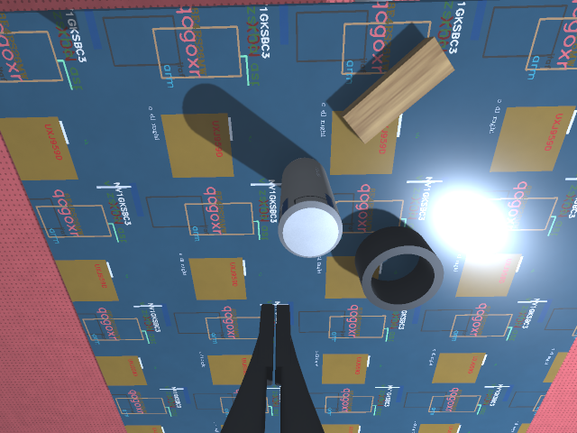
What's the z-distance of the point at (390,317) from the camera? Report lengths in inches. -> The z-distance from the camera to the point at (390,317) is 18.4 in.
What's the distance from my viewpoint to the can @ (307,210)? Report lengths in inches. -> The can @ (307,210) has a depth from the camera of 9.6 in.
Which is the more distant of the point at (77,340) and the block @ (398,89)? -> Comparing how far the point at (77,340) and the block @ (398,89) are from the camera, the farther is the point at (77,340).
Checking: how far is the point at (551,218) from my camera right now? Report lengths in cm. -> The range from the camera to the point at (551,218) is 39.3 cm.
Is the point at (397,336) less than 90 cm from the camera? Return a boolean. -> True
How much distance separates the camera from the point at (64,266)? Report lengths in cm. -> Looking through the camera, the point at (64,266) is about 43.1 cm away.
